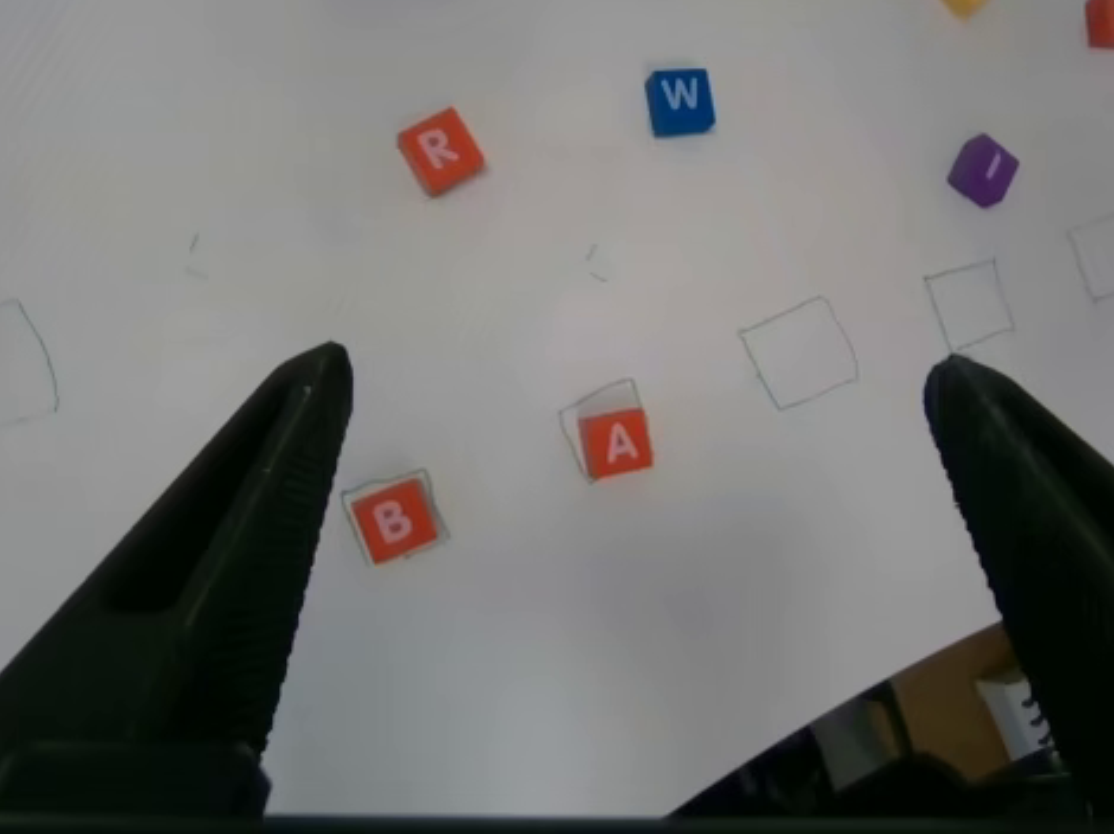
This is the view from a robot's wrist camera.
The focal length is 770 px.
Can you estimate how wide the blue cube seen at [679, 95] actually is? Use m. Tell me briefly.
Roughly 0.032 meters.
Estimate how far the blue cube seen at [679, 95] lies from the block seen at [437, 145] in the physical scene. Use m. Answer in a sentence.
The distance is about 0.127 meters.
